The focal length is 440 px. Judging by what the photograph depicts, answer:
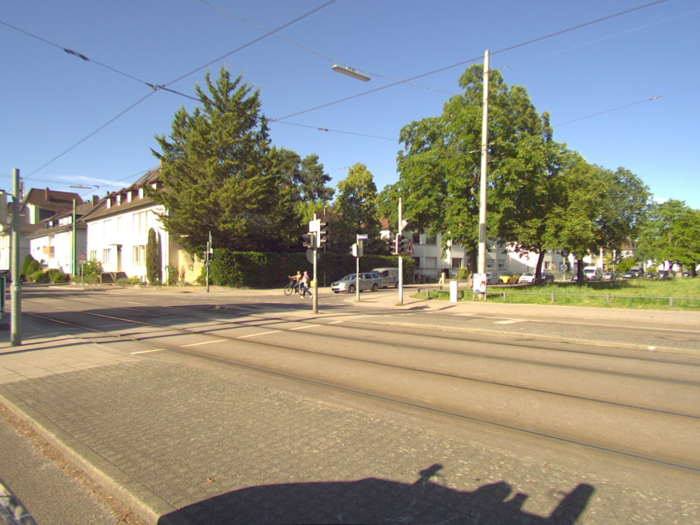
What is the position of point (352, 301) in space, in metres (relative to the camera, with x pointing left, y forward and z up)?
(-0.11, 22.90, -1.97)

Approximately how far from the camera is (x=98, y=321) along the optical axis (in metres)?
12.6

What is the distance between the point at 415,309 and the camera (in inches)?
725

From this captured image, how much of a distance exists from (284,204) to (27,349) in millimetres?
26899

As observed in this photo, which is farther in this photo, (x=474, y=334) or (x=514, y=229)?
(x=514, y=229)

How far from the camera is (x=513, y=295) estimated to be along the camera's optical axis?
22.1 metres

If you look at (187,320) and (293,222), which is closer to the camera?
(187,320)

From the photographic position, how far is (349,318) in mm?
12963

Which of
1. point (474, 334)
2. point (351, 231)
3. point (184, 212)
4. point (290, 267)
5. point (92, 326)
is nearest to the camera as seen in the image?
point (474, 334)

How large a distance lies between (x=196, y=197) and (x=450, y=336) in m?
26.2

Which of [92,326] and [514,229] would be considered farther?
[514,229]

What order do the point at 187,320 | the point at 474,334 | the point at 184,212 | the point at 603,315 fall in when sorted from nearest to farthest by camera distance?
the point at 474,334
the point at 187,320
the point at 603,315
the point at 184,212

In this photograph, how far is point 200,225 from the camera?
34523 millimetres

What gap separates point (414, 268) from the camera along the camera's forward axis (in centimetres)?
4839

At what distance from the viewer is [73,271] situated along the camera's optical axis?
5347 cm

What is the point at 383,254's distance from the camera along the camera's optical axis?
159ft

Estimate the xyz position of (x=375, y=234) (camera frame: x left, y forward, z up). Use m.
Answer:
(-2.65, 46.42, 2.90)

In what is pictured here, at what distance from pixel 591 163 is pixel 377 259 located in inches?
888

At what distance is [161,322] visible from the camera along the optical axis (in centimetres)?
1225

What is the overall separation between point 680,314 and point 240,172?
2841 cm

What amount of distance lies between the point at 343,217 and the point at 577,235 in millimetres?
28123

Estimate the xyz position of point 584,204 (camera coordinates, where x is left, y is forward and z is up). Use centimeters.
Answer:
(-1306, 2486, 317)

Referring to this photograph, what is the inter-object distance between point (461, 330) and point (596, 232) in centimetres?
1911
